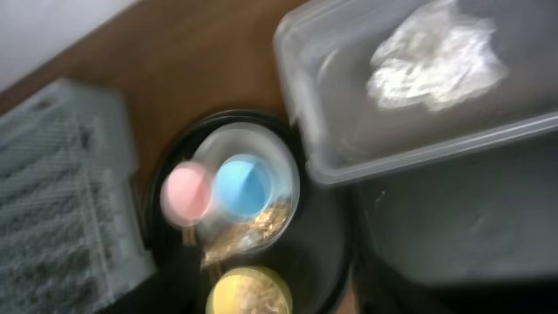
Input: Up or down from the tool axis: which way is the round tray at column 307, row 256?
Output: down
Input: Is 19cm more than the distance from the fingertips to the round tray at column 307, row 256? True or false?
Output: false
